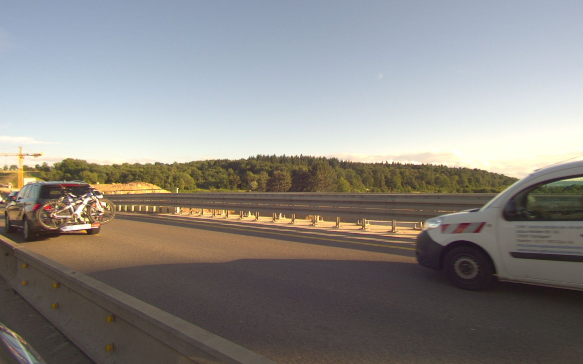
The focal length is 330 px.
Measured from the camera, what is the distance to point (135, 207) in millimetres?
9137

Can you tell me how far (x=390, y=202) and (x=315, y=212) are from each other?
2778 mm

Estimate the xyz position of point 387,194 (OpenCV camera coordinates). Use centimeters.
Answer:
(321, 40, 1115)

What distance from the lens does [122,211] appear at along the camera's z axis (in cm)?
869

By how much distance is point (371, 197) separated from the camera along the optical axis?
1039cm

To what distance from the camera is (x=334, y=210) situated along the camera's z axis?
11.0 m

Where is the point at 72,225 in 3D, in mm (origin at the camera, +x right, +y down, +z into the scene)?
(-5396, 1037, 8197)

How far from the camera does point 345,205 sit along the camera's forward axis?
35.4 ft

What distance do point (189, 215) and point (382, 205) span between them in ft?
37.6

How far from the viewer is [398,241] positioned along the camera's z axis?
358 inches

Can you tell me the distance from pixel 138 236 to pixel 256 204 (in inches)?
186

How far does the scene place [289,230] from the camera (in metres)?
11.6

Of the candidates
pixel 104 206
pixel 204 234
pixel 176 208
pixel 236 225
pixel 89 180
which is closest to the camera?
pixel 104 206

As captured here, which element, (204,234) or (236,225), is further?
(236,225)

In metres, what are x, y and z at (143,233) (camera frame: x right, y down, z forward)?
(-5.00, 1.68, 11.22)

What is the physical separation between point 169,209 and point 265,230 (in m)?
10.3

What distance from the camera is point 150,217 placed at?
1814 centimetres

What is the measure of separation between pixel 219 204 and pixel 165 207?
15.8ft

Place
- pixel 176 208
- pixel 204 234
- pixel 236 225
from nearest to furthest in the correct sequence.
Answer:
1. pixel 204 234
2. pixel 236 225
3. pixel 176 208

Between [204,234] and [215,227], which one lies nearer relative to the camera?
[204,234]

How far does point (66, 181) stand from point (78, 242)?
180 centimetres

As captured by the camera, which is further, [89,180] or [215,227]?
[215,227]

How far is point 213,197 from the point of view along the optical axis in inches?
608
